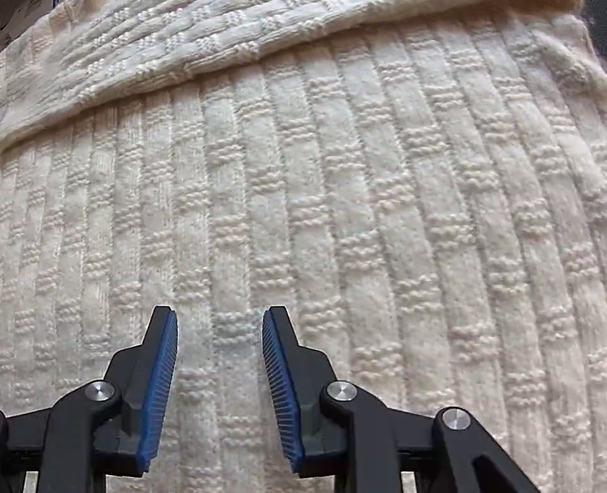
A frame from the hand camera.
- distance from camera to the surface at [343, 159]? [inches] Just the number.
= 6
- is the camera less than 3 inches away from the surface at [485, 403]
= No
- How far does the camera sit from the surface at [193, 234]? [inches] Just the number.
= 6
